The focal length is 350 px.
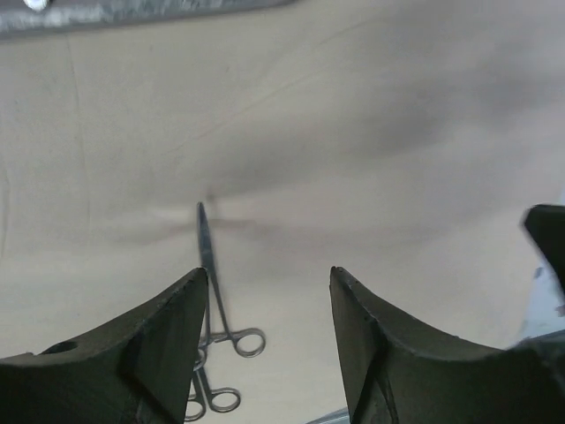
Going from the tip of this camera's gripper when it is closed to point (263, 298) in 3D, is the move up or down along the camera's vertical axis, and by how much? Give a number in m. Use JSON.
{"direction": "down", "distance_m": 0.033}

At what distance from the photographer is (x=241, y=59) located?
0.17 metres

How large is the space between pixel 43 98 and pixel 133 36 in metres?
0.05

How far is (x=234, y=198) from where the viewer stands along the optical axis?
0.659 feet

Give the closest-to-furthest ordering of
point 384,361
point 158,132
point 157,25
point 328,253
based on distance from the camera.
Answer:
point 384,361 < point 157,25 < point 158,132 < point 328,253

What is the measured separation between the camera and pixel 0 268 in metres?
0.19

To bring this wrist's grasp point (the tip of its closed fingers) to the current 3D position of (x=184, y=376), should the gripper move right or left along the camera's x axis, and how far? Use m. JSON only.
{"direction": "left", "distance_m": 0.026}

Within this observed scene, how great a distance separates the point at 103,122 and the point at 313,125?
0.11 meters

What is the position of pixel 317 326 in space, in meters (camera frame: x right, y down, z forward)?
(0.022, 0.085, 0.262)

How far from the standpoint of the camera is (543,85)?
207 mm

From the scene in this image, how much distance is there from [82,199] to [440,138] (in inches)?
8.23

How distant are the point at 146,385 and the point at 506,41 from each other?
0.768 feet

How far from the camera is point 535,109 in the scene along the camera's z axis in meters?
0.21

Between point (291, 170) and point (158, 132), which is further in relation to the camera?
point (291, 170)

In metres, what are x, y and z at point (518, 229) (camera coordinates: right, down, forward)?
(0.174, 0.011, 0.257)

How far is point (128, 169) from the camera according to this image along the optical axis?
0.18 m

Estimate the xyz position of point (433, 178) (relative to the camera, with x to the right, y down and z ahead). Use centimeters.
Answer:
(9.3, -2.3, 22.1)

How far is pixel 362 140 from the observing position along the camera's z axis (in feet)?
0.66

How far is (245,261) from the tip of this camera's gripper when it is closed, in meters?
0.08

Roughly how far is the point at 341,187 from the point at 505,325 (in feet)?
0.73

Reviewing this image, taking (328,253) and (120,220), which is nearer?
(120,220)

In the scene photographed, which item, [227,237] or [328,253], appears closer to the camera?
[227,237]

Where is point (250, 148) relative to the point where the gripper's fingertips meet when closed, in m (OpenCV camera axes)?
(-0.013, -0.061, 0.041)

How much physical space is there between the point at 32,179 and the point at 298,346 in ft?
0.68

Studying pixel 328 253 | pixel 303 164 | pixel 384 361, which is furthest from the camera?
pixel 328 253

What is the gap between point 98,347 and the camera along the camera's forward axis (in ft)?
0.23

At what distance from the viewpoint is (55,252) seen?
0.637 feet
